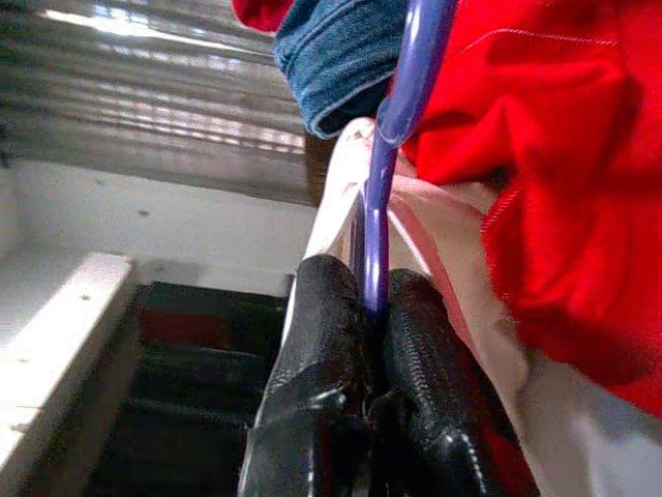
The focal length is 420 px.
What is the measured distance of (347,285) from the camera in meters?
0.079

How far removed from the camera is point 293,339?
0.069 metres

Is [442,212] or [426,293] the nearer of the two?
[426,293]

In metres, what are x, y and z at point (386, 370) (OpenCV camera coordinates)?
(0.010, 0.021, 0.071)

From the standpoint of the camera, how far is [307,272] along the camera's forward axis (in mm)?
85

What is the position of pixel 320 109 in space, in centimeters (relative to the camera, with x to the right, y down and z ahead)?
(-0.5, -6.8, 21.2)

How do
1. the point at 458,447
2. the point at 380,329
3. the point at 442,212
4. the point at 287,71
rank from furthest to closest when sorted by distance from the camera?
the point at 287,71 → the point at 442,212 → the point at 380,329 → the point at 458,447

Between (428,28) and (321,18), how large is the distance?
0.149 meters

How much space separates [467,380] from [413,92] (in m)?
0.047

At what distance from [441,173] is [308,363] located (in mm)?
102

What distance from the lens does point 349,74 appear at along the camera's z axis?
0.644 feet

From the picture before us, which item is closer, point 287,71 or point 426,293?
point 426,293

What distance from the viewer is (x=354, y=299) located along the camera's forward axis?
7.6 cm

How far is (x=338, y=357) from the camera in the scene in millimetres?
62

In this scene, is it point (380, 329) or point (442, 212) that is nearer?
point (380, 329)

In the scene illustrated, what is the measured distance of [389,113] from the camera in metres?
0.075

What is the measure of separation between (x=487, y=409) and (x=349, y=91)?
0.561 feet

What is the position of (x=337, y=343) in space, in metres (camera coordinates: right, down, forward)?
(0.001, 0.015, 0.064)

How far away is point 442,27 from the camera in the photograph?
2.56 inches

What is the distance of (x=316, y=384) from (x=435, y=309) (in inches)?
1.15

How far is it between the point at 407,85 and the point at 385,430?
0.055 meters

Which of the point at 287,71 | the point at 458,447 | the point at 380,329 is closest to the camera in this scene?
the point at 458,447

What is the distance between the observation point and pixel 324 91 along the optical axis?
206 mm
